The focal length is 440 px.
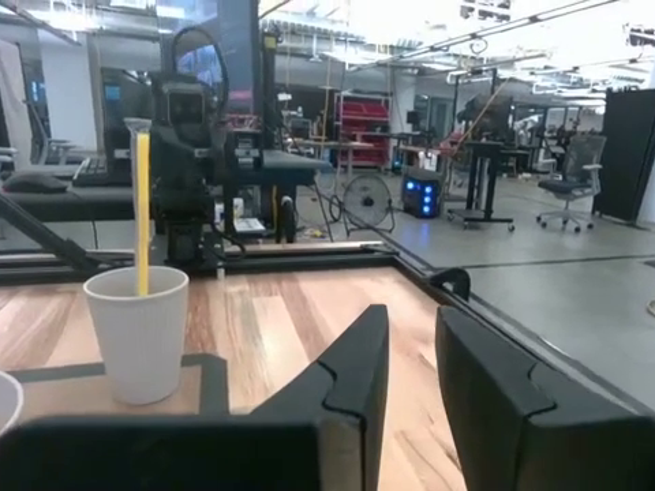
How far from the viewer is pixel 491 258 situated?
400.9 cm

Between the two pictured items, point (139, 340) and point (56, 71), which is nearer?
point (139, 340)

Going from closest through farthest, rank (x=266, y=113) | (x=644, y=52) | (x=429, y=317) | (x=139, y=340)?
(x=139, y=340)
(x=429, y=317)
(x=266, y=113)
(x=644, y=52)

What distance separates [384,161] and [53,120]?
383.0 cm

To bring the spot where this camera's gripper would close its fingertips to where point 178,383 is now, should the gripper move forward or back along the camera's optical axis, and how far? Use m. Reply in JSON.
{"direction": "forward", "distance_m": 0.340}

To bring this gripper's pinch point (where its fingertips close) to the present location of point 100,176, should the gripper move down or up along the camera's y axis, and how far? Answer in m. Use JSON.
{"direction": "up", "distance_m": 0.192}

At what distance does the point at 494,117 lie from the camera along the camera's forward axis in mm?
4773

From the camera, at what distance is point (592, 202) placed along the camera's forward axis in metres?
5.597

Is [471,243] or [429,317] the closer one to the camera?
[429,317]

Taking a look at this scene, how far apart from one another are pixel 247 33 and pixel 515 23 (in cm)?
591.9

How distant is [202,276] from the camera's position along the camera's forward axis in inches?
29.81

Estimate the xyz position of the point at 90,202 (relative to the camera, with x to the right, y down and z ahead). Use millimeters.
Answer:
(-536, -98, 1054)

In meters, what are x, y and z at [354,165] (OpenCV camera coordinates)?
(0.369, -1.058, 5.846)

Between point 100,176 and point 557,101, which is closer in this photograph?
point 100,176

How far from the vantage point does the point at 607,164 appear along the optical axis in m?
5.267

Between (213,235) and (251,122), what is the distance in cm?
36.1

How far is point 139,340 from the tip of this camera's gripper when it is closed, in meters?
0.340

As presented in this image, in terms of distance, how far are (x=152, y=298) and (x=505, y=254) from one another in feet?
13.906

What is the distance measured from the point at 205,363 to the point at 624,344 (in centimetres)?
271.9

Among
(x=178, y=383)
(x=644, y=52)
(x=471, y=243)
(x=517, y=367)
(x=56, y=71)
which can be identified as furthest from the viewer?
(x=644, y=52)

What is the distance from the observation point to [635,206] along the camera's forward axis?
508.3 centimetres

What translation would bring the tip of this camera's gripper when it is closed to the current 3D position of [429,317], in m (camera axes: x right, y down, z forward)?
(0.125, 0.083, 0.510)

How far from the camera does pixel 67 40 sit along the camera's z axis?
489.9cm

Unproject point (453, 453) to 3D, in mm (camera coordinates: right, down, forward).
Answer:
(105, 172, 353)

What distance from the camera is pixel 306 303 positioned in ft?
2.143

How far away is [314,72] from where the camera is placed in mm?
5591

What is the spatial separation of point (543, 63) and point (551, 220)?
2142mm
